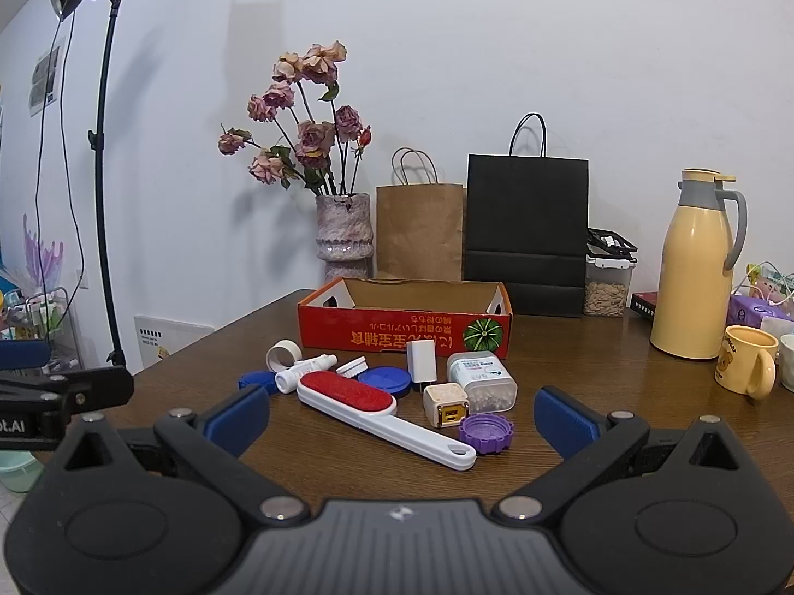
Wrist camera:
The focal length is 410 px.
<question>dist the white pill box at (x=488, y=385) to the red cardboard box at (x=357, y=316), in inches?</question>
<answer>9.8</answer>
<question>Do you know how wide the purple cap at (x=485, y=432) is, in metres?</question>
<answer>0.052</answer>
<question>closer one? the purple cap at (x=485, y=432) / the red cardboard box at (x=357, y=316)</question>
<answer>purple cap</answer>
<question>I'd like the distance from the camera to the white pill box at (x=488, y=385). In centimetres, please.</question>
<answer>43.4</answer>
